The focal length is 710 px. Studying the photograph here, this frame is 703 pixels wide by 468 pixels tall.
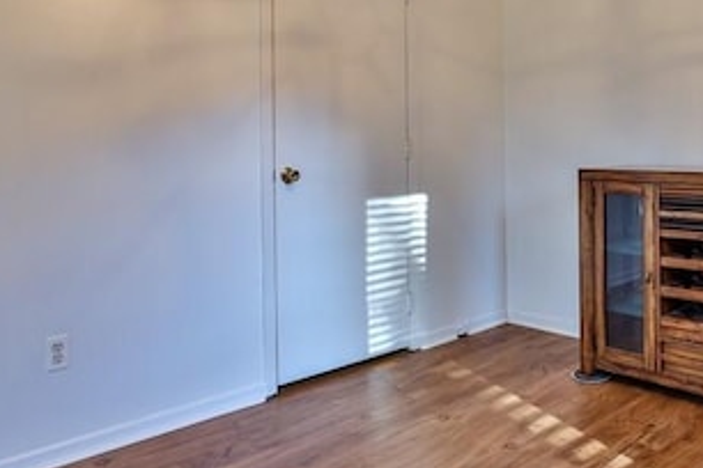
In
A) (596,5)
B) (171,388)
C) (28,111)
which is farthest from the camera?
(596,5)

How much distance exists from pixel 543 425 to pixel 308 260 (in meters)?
1.24

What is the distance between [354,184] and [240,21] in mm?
921

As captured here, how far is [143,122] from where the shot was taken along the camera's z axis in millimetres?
2733

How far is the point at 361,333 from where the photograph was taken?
11.6 feet

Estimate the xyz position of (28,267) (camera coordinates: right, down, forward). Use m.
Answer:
(-1.01, 0.09, 2.58)

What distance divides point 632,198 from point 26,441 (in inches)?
94.2

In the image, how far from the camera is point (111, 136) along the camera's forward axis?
2.67m

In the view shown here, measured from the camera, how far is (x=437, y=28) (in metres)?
3.61

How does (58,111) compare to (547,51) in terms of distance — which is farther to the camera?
(547,51)

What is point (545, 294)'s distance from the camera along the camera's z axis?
3.94 metres

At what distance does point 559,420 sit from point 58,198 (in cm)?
198

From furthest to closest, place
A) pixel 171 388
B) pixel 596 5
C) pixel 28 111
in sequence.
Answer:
pixel 596 5 → pixel 171 388 → pixel 28 111

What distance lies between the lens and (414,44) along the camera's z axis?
353 cm

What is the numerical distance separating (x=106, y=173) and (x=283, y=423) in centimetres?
115

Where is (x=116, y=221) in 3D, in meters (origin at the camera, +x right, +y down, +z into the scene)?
(-0.80, -0.06, 2.73)

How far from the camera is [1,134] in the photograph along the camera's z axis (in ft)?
8.11

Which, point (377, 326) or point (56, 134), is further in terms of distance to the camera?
point (377, 326)

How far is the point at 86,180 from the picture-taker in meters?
2.65

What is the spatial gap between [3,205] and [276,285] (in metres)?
1.09

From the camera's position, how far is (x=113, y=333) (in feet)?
9.13

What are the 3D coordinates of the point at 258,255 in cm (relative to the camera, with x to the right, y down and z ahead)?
(-36, 8, 313)

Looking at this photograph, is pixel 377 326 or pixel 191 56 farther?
pixel 377 326
